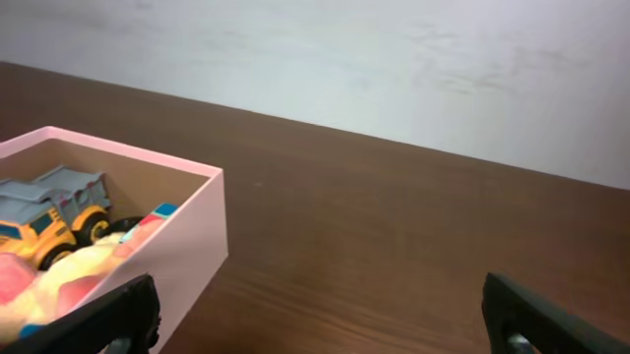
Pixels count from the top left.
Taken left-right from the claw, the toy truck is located 8.5in left.
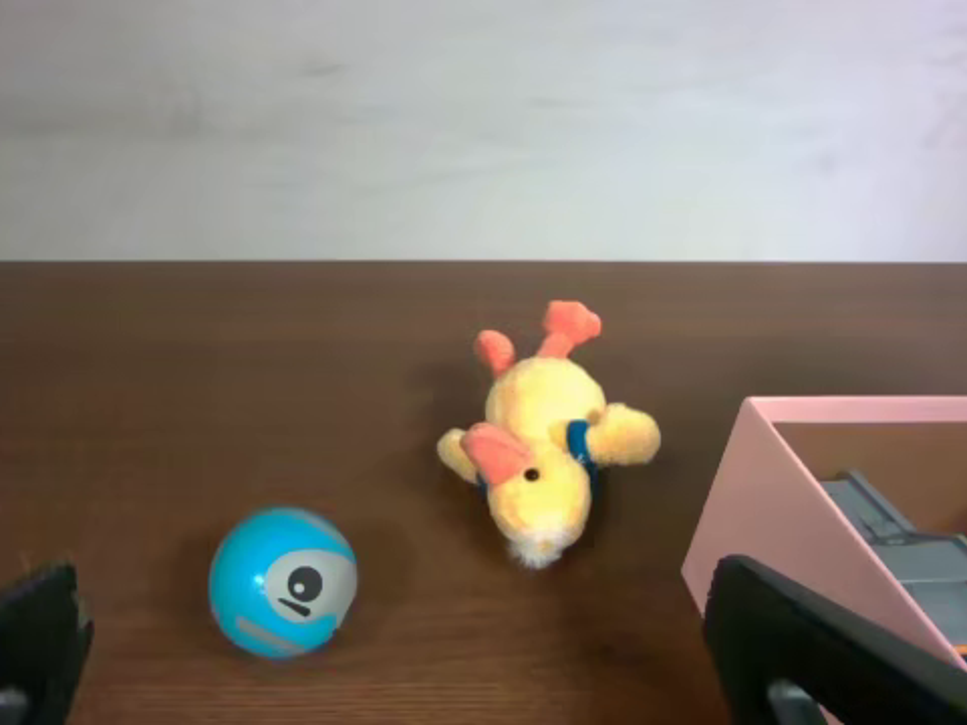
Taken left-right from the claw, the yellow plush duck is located 3.0in right.
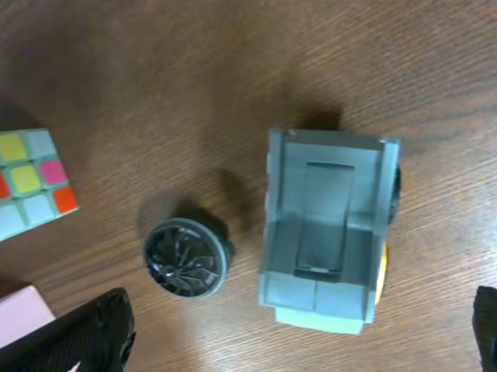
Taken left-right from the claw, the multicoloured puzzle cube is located 6.1in left.
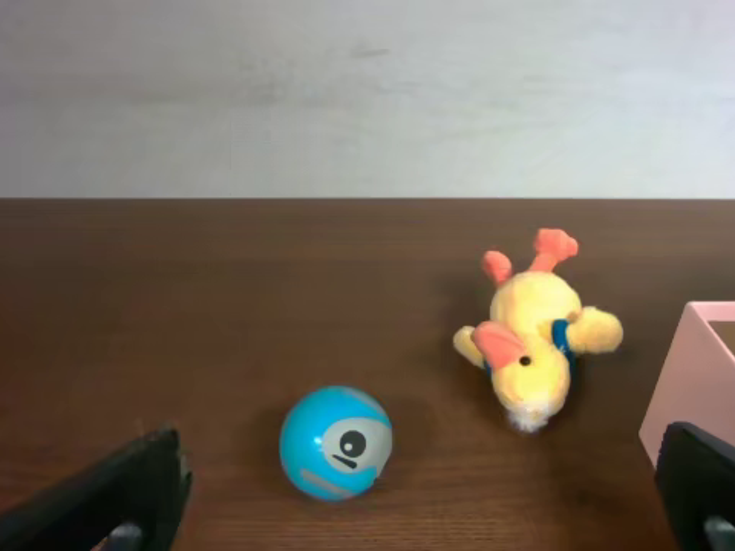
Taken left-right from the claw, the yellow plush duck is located 3.0in right.
